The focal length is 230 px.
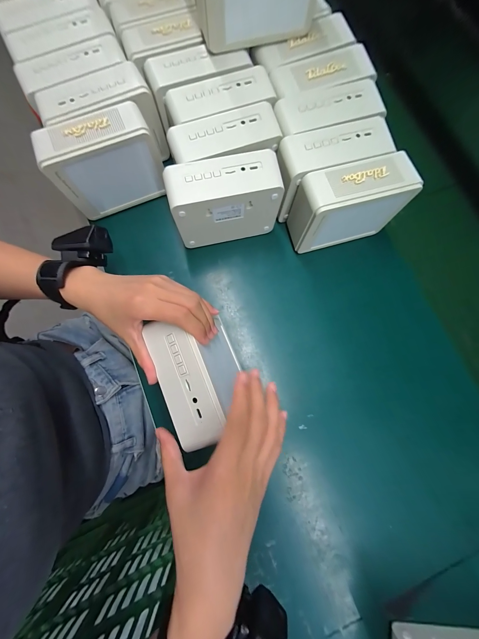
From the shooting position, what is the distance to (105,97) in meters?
0.292

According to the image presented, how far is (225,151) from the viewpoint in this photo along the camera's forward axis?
27.7 cm

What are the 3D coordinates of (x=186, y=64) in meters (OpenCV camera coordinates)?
(-0.070, -0.336, 0.304)

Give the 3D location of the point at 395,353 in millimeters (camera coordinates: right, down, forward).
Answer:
(273, 59, 403)

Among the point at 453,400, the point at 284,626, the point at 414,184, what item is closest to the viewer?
the point at 284,626

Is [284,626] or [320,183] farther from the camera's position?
[320,183]

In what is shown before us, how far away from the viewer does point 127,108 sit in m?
0.299

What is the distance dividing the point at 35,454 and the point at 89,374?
0.171 m

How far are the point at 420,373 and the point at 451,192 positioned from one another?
32.5 cm

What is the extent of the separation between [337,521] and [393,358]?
0.262 m

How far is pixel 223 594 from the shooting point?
171mm

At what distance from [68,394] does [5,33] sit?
478 mm

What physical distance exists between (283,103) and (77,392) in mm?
466

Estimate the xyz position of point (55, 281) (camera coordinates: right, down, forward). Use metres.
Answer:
(-0.196, -0.040, 0.245)

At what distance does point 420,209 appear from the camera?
39.1cm

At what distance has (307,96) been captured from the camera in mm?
293

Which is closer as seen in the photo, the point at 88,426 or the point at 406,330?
the point at 88,426

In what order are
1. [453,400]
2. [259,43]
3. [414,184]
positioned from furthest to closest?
[453,400]
[259,43]
[414,184]

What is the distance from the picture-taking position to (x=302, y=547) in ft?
0.955

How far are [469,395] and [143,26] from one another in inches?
27.03

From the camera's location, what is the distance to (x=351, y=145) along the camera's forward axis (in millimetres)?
281

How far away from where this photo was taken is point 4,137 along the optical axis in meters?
1.304

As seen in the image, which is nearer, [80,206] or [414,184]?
[414,184]
